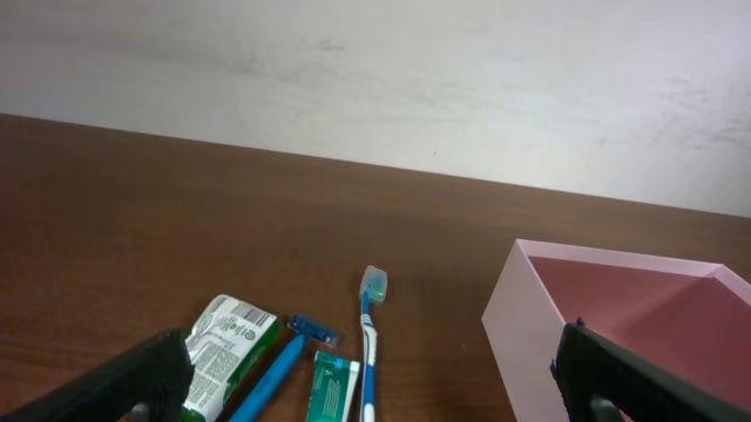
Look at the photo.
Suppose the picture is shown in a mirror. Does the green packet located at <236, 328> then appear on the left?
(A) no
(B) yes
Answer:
A
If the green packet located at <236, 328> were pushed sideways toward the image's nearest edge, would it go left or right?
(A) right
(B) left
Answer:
B
